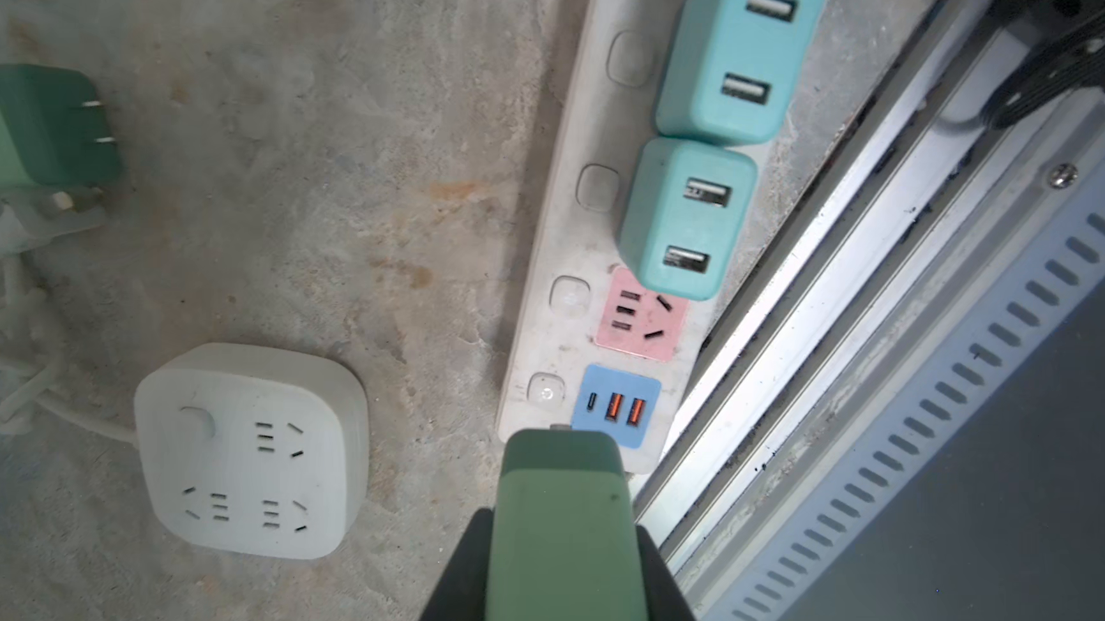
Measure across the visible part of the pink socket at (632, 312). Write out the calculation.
Real span ≈ 3.3 cm
Opposite edges: (605, 304), (681, 328)
Span in pixels = √((681 − 605)² + (328 − 304)²) = 80 px
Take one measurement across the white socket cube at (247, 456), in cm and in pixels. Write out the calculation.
Real span ≈ 10.0 cm
Opposite edges: (236, 551), (262, 347)
Span in pixels = √((262 − 236)² + (551 − 347)²) = 206 px
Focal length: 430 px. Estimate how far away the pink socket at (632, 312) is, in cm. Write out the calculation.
Depth = focal length × real span / span in pixels = 430 × 3.3 / 80 = 17.7 cm
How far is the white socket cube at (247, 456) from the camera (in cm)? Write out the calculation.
Depth = focal length × real span / span in pixels = 430 × 10.0 / 206 = 20.9 cm
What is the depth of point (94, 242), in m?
0.203
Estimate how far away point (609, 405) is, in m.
0.191
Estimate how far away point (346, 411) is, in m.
0.203
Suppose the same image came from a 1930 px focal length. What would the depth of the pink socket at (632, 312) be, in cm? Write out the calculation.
Depth = focal length × real span / span in pixels = 1930 × 3.3 / 80 = 79.6 cm
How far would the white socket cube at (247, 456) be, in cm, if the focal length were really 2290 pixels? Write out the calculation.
Depth = focal length × real span / span in pixels = 2290 × 10.0 / 206 = 111.2 cm
